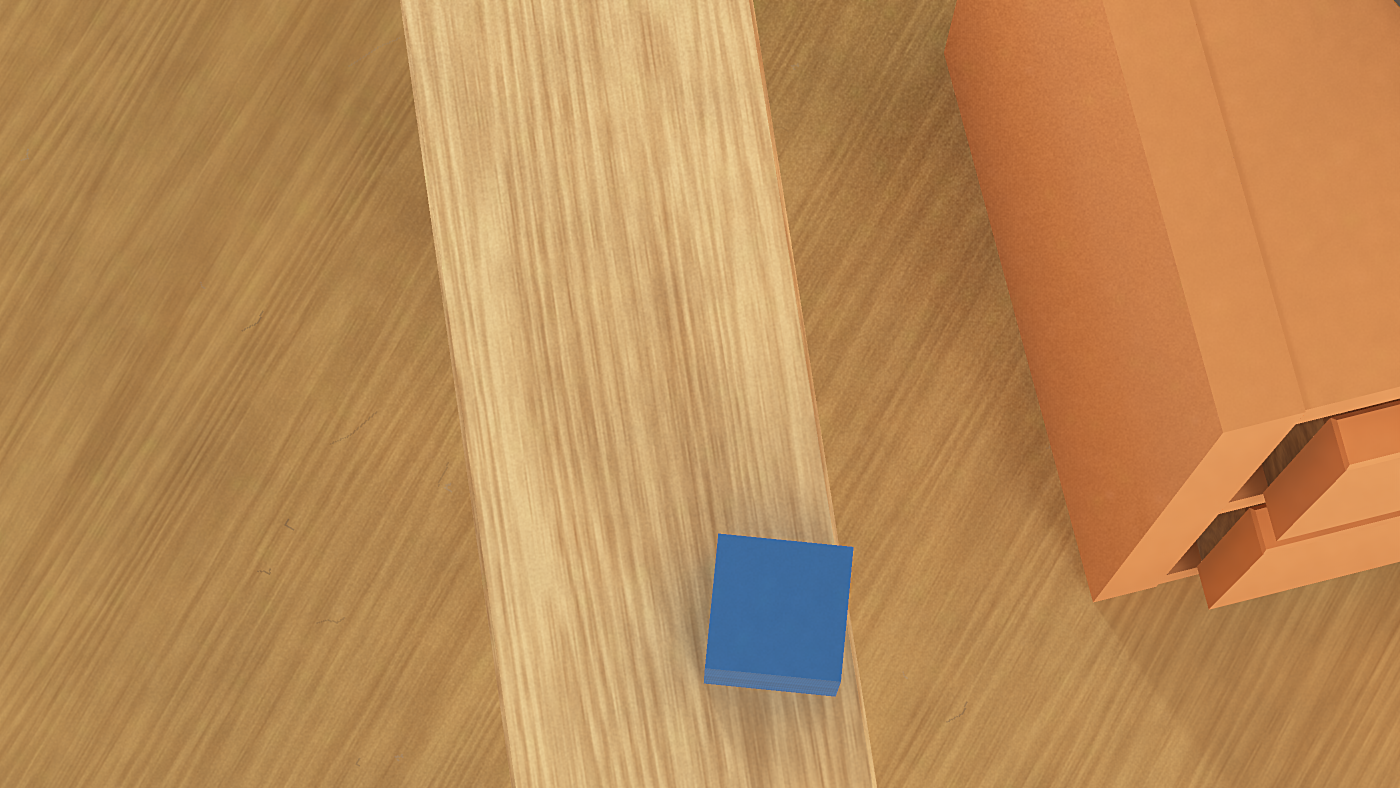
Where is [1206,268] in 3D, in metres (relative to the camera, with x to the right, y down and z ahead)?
(0.106, -0.026, 0.869)

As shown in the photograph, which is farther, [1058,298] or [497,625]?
[1058,298]

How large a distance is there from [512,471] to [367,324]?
215 millimetres

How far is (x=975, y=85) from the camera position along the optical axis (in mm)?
1107

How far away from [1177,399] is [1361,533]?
125 mm

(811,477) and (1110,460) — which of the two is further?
(1110,460)

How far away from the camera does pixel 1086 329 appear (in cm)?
101.7

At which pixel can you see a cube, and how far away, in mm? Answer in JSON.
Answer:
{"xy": [778, 615], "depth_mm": 898}

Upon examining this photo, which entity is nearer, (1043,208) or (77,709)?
(1043,208)

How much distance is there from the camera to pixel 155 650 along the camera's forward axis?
1123 millimetres

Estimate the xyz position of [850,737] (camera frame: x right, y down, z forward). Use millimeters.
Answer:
(34, 77, 923)

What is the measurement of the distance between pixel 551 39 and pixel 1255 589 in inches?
10.25

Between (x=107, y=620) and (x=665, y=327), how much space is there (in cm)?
25.2

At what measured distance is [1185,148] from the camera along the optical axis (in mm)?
873

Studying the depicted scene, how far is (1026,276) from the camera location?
43.30 inches

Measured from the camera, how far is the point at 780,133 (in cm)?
115.0

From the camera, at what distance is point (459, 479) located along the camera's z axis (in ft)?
3.71

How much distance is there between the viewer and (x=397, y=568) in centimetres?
112.7
